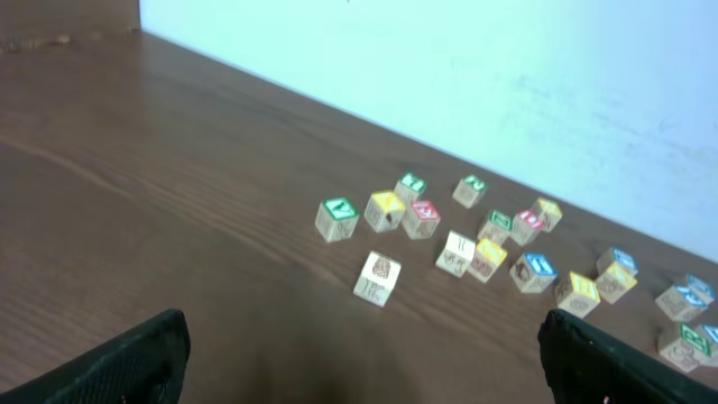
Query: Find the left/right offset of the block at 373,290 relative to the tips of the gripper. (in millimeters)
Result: 10 millimeters right
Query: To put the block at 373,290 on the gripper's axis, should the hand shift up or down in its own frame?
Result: down
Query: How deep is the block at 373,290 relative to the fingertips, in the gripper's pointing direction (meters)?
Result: 0.178 meters
